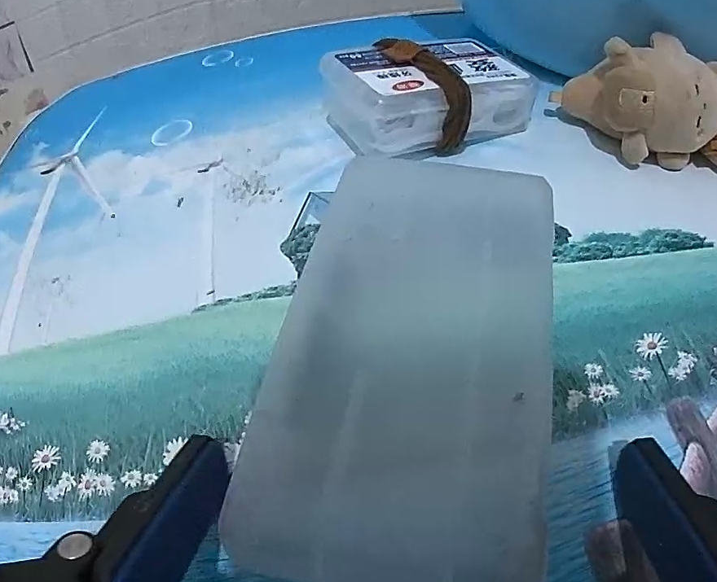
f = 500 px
Q: Straight-line distance, the spot at pixel x=11, y=298 to the frosted box at x=409, y=374?
A: I get 160 millimetres.
Q: Along the viewing direction, how far away is the spot at pixel x=229, y=102?
A: It's about 235 millimetres away.
Q: For this image, determine the depth of the spot at pixel x=402, y=48.
A: About 185 millimetres from the camera.
Q: Which of the frosted box at x=409, y=374 or the spot at pixel x=405, y=147 is the shorter distance from the camera?
A: The frosted box at x=409, y=374 is nearer.
Q: Which is nearest the camera out of the spot at pixel x=701, y=173 and the spot at pixel x=409, y=15?
A: Closer: the spot at pixel x=701, y=173
Q: the depth at the spot at pixel x=588, y=338?
A: Somewhere near 133 millimetres.
